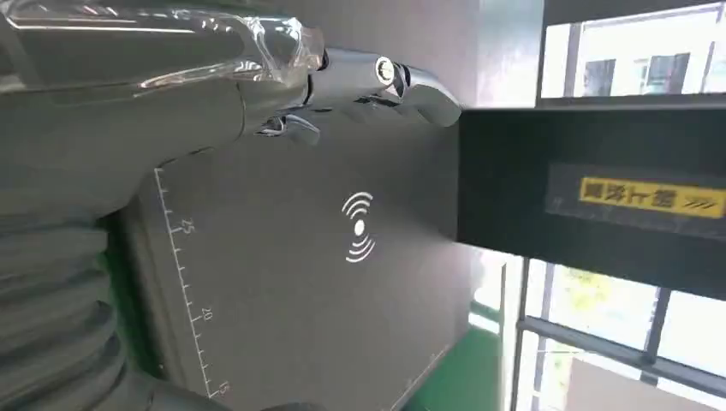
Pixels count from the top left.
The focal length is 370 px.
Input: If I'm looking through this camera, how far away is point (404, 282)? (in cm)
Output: About 35.2 centimeters.
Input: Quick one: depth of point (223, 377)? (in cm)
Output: About 20.2 centimeters.
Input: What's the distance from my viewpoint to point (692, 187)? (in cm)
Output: About 26.8 centimeters.
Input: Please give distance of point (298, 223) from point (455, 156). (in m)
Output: About 0.220 meters.
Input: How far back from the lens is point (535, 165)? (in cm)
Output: About 33.9 centimeters.
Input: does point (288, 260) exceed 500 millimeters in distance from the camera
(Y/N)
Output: N.
